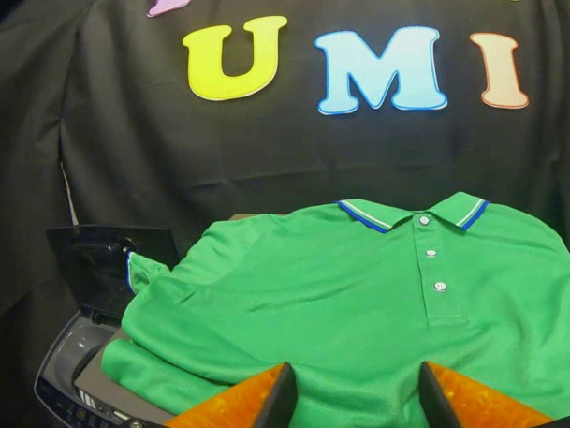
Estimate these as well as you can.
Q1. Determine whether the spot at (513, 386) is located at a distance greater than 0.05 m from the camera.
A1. Yep

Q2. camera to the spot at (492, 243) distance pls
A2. Roughly 0.23 m

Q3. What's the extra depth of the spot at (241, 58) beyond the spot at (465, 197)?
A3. Roughly 0.49 m

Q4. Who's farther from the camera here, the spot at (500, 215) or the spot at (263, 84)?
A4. The spot at (263, 84)

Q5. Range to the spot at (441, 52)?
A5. Roughly 0.66 m

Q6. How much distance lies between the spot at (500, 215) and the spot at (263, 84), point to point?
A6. Roughly 0.76 m

